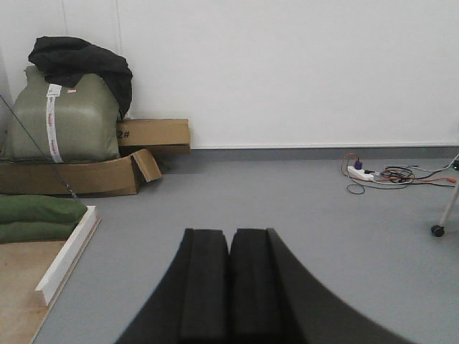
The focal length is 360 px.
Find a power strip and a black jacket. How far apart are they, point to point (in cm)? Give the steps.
Power strip: pixel (356, 173), depth ≈ 247.4 cm
Black jacket: pixel (64, 59), depth ≈ 213.7 cm
Offset in the image plane ≈ 197.9 cm
Depth offset = 247.4 - 213.7 = 33.7 cm
Total distance = √(offset in the image plane² + depth offset²) = √(197.9² + 33.7²) = 200.7 cm
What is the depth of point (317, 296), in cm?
9.0
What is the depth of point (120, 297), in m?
1.384
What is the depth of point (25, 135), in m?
1.991
